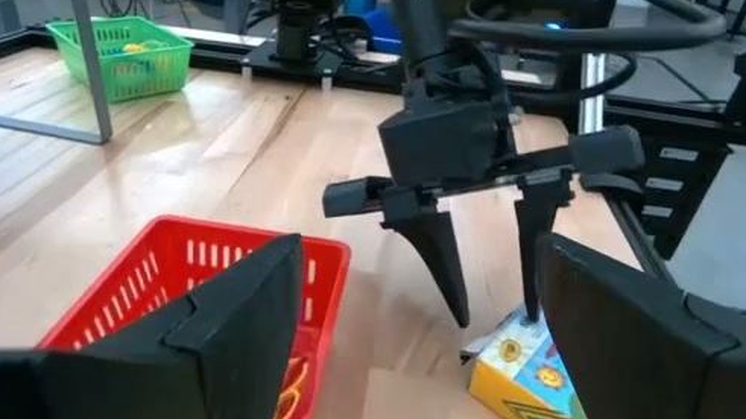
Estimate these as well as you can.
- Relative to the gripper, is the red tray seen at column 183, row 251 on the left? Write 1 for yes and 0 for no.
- 1
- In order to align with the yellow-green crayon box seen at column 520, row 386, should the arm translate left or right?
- right
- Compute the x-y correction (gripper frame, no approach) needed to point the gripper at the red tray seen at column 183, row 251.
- left 12 centimetres, down 8 centimetres
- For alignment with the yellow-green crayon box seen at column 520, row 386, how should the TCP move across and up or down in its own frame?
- right 6 centimetres, down 13 centimetres
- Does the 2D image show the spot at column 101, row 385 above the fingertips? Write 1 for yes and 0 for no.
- 0
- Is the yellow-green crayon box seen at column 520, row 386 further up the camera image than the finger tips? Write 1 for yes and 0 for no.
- 0
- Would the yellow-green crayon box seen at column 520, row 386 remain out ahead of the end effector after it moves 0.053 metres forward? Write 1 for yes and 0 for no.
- 1
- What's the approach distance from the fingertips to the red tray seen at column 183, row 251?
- 15 centimetres
